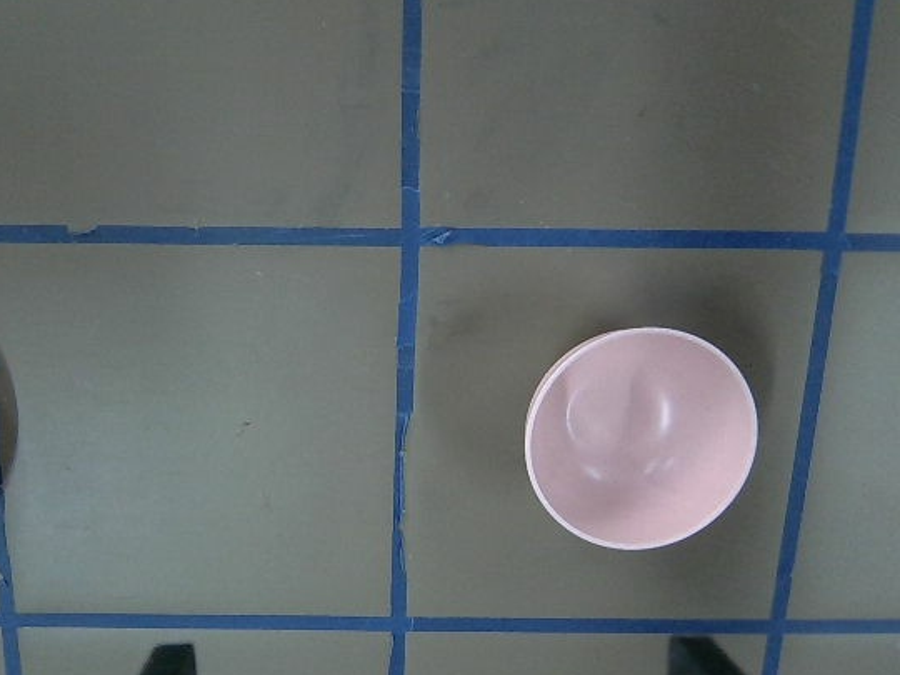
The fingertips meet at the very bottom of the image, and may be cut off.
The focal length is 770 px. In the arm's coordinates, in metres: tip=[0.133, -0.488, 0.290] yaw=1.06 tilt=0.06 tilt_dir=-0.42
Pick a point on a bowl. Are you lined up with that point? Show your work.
Bowl: at (640, 437)
Spot straight below the gripper: (392, 397)
Offset right in the image: about 0.144 m
Offset up in the image: about -0.027 m
Image right, in the arm's axes = (cos(yaw), sin(yaw)) = (cos(1.06), sin(1.06)) = (0.489, 0.872)
Image up, in the arm's axes = (-sin(yaw), cos(yaw)) = (-0.872, 0.489)
Move = offset right * image right + offset up * image up = 0.144 * (0.489, 0.872) + (-0.027) * (-0.872, 0.489) = (0.094, 0.112) m
Target = tip + move = (0.133, -0.488) + (0.094, 0.112) = (0.227, -0.376) m
Length of the move = sqrt(0.094^2 + 0.112^2) = 0.146 m
Lined up (within 0.02 m)? 0.146 >= 0.02, so no
